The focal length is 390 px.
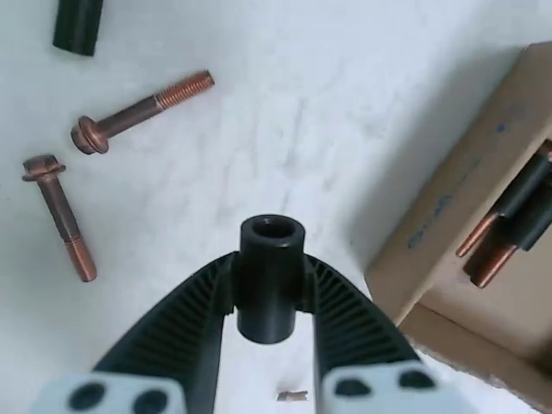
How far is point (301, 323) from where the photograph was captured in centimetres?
23.9

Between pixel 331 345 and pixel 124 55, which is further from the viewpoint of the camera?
pixel 124 55

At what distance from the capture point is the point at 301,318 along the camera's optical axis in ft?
0.78

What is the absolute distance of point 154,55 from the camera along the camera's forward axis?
19.4 centimetres

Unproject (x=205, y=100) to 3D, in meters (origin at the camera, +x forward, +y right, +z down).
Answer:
(0.200, -0.040, -0.055)

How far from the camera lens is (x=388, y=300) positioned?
19.1 cm

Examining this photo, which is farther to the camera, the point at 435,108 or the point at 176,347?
the point at 435,108

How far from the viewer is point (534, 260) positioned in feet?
0.75

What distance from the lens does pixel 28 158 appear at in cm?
20.7

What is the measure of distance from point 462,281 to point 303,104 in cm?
13.9

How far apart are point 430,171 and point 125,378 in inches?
7.18

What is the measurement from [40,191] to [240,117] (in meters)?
0.12

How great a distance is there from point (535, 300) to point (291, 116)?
18.4 centimetres

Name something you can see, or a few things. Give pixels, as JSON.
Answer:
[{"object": "smooth black cylindrical held sleeve", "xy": [272, 237]}]

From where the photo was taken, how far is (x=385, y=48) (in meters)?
0.19

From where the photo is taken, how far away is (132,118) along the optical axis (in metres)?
0.19

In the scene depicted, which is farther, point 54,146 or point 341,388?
point 54,146

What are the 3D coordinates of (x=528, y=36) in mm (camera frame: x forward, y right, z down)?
(194, 122, -85)
